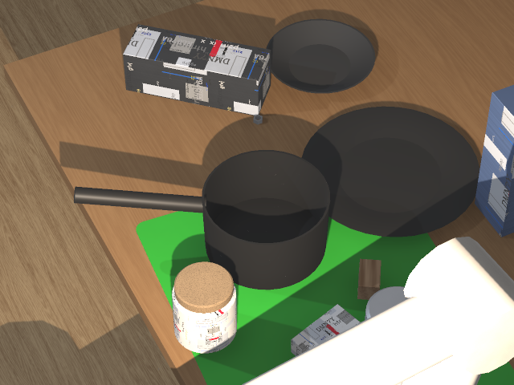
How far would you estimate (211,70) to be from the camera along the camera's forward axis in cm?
223.0

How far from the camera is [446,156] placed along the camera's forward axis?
2.20 m

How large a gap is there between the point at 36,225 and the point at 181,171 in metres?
0.87

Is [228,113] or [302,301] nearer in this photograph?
[302,301]

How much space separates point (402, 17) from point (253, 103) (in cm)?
32.2

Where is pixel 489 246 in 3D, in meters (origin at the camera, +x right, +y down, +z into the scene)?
(0.317, 0.074, 2.102)

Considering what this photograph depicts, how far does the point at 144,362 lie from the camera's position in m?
2.78

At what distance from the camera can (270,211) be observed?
213.9cm

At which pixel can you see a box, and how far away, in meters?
(197, 70), 2.235 meters

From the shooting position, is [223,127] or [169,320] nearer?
[169,320]

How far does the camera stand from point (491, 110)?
2014 millimetres

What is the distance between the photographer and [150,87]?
7.512ft

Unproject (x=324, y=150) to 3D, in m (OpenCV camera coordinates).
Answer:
(0.096, -0.060, 2.208)

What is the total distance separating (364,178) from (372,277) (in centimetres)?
20.2

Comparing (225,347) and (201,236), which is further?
(201,236)

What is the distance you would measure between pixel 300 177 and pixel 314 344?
0.857ft

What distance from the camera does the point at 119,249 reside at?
6.882 ft

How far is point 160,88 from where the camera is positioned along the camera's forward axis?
2285 millimetres
